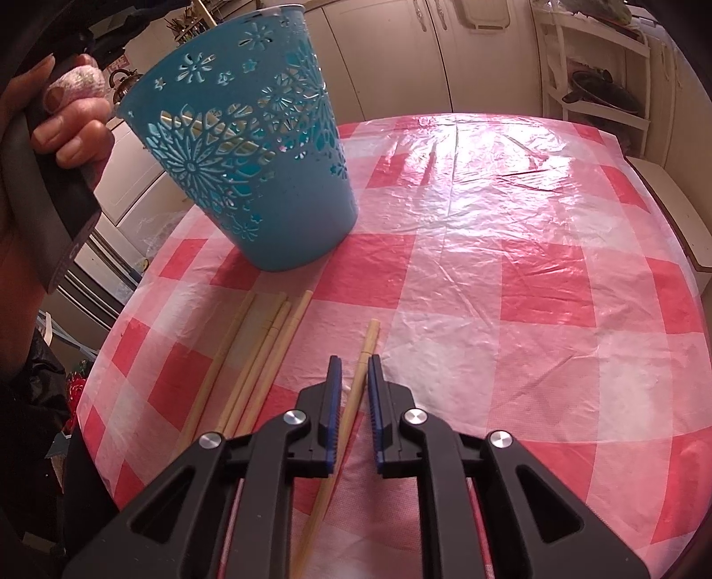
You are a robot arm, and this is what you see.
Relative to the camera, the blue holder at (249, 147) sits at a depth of 4.3 inches.
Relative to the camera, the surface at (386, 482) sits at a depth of 3.7 inches.
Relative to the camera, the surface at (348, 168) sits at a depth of 9.8 inches.
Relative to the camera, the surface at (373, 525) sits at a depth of 3.3 inches.
